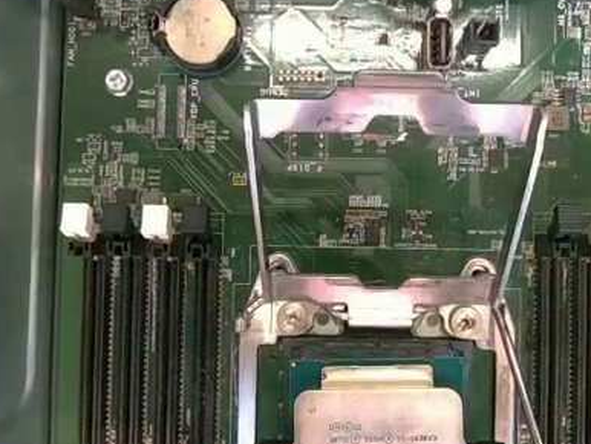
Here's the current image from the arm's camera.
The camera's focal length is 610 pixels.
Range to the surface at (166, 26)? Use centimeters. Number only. 17.0
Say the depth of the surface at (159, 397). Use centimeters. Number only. 16.9
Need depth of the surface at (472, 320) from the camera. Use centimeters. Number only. 16.1
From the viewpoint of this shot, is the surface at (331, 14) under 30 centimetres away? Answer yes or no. yes
